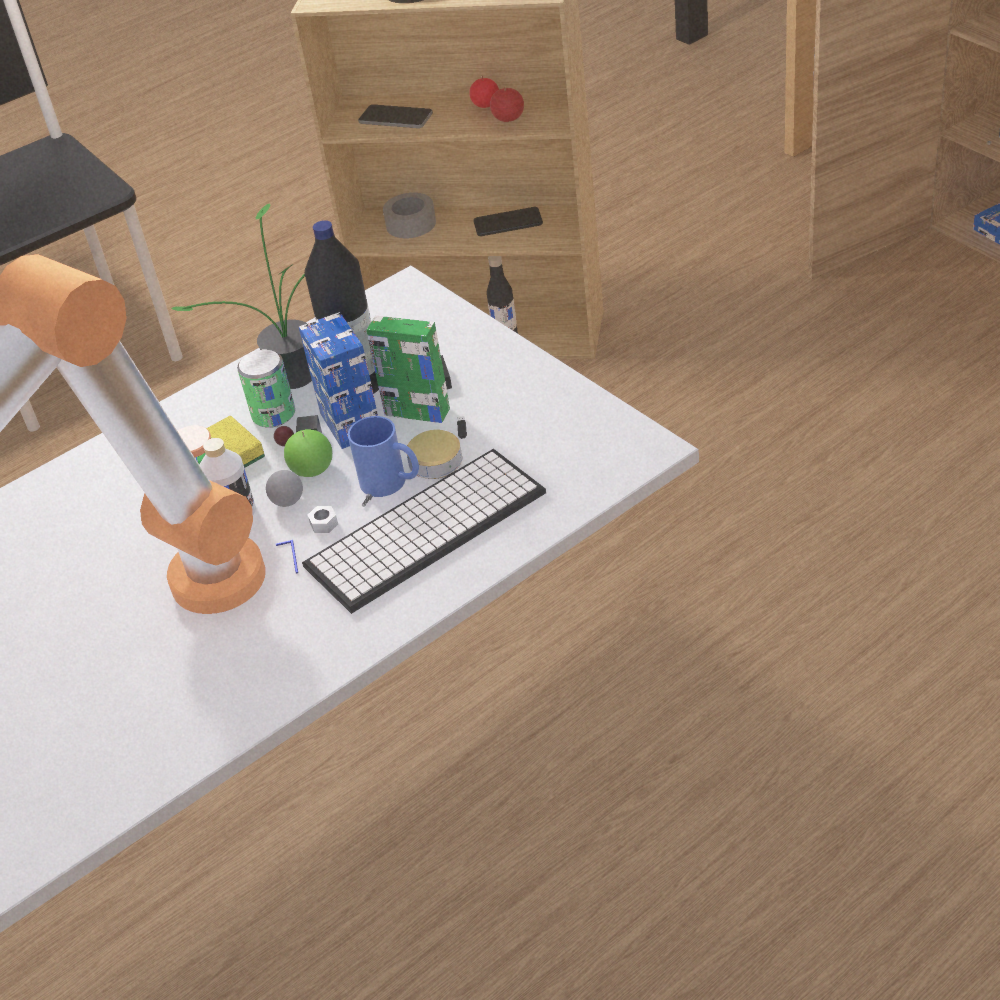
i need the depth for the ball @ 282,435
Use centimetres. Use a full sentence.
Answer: The distance from the camera to the ball @ 282,435 comes out to 242 cm.
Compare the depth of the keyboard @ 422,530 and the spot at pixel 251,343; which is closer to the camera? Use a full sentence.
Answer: Of the keyboard @ 422,530 and the spot at pixel 251,343, the camera is closer to the keyboard @ 422,530.
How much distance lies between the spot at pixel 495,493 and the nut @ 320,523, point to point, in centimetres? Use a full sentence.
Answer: The Euclidean distance from the spot at pixel 495,493 to the nut @ 320,523 measures 27 cm.
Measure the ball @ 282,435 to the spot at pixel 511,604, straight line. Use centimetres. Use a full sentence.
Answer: The ball @ 282,435 and the spot at pixel 511,604 sit about 72 cm from each other.
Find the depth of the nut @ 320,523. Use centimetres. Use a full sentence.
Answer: Along the camera's viewing axis, the nut @ 320,523 is 227 cm out.
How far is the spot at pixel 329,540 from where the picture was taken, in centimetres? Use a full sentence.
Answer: The camera sees the spot at pixel 329,540 at a depth of 227 cm.
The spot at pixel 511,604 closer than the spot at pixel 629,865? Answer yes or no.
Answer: No.
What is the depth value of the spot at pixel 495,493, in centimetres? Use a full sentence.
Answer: The camera is separated from the spot at pixel 495,493 by 228 cm.
